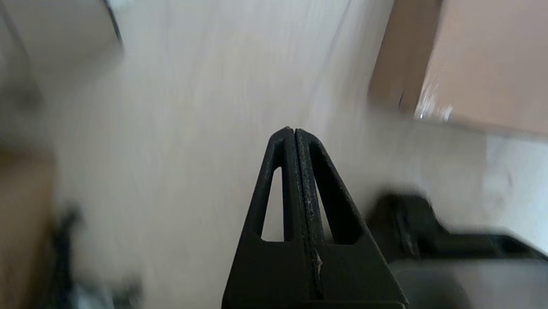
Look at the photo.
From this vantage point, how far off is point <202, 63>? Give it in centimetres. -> 58.0
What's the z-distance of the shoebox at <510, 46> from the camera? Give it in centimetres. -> 47.0
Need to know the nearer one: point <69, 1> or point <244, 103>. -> point <69, 1>
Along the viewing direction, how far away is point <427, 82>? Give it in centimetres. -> 46.4
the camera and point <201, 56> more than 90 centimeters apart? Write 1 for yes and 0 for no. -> 0
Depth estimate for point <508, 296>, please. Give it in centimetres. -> 46.8
